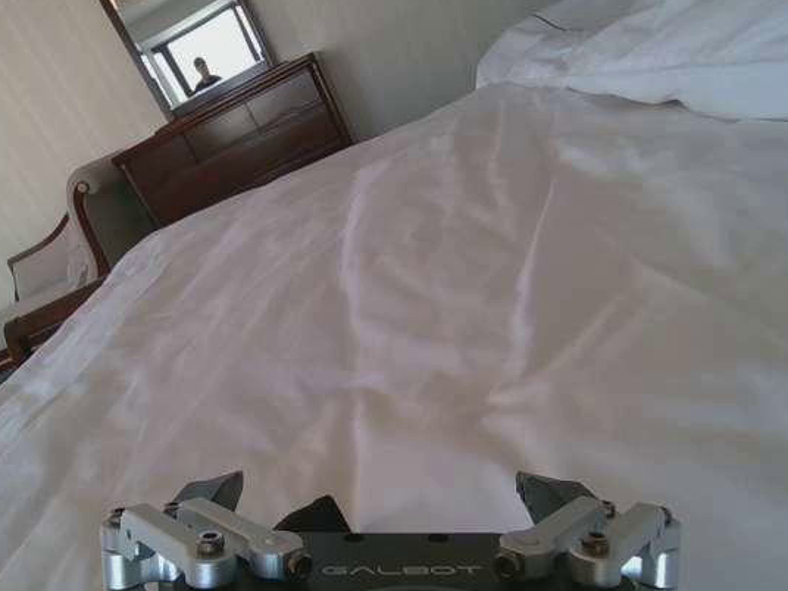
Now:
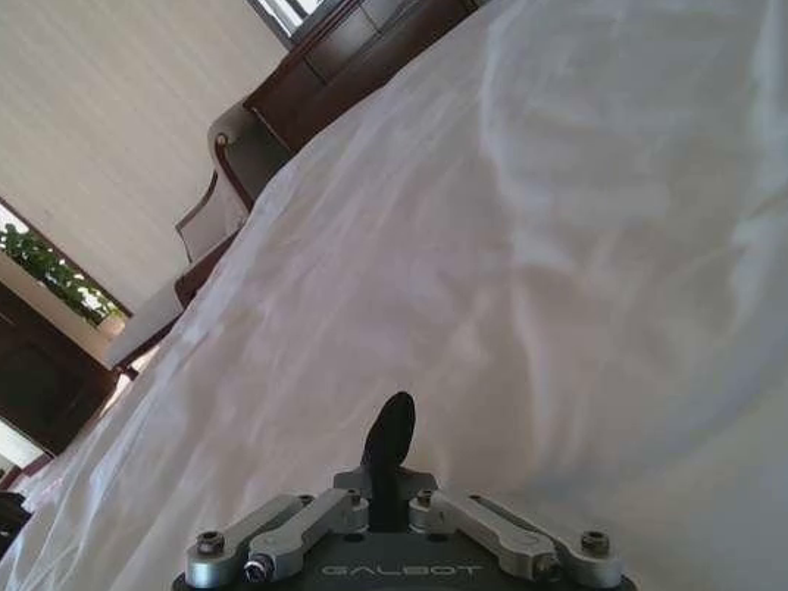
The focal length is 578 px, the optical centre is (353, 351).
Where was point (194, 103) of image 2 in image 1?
[58, 144]
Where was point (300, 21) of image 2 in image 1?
[185, 97]
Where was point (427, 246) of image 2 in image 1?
[289, 354]
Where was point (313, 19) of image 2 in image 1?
[198, 101]
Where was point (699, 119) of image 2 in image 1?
[484, 309]
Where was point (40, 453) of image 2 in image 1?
out of view
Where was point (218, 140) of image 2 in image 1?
[78, 187]
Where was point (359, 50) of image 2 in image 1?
[239, 140]
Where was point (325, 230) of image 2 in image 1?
[196, 316]
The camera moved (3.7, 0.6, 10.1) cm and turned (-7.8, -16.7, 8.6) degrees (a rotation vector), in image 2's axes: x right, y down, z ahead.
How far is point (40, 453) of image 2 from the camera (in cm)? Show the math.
Match in image 1: out of view, so can't triangulate
Depth by eye ≈ 451.5 cm
